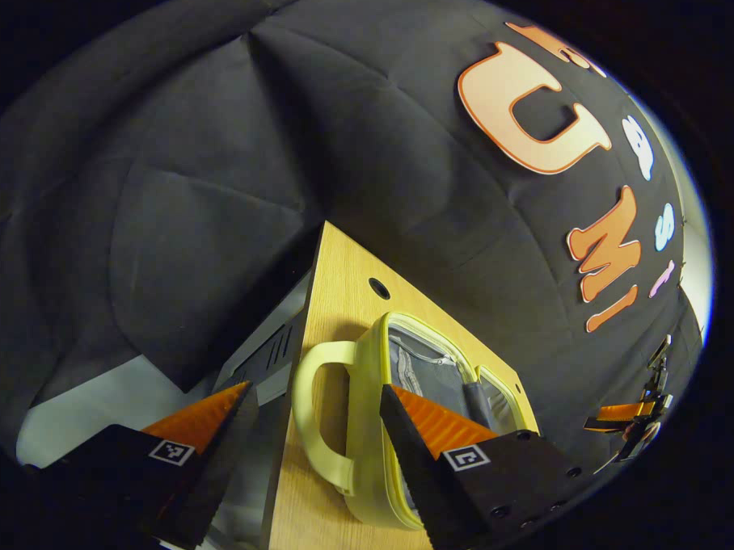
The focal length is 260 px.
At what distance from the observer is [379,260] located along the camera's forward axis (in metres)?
0.65

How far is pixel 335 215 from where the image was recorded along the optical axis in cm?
56.4

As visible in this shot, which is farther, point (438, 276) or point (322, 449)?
point (438, 276)

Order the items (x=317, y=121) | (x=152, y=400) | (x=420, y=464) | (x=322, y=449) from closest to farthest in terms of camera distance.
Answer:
1. (x=420, y=464)
2. (x=322, y=449)
3. (x=317, y=121)
4. (x=152, y=400)

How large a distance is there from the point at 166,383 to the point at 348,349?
0.78m

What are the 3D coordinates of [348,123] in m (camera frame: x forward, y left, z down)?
(0.390, 0.021, -0.307)

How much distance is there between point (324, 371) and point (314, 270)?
200 mm

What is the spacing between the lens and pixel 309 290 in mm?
341

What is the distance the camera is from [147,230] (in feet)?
1.09

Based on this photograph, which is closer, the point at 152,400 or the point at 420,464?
the point at 420,464

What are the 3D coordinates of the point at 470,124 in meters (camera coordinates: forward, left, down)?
(0.381, -0.207, -0.315)

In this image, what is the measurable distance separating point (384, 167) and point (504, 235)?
33.2 cm

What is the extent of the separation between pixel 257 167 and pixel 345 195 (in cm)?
19.1

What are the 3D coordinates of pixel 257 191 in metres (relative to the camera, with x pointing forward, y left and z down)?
(0.446, 0.206, -0.187)

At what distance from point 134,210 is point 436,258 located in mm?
654

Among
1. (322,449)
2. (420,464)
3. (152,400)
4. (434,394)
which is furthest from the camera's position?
(152,400)

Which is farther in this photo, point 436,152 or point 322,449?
point 436,152

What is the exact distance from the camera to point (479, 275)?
65.0 centimetres

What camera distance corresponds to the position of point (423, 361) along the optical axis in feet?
1.16

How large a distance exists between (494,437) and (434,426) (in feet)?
0.10

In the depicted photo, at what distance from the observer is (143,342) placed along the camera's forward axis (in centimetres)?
44.6

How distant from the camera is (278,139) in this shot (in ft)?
1.30

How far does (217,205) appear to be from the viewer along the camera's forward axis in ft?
1.33
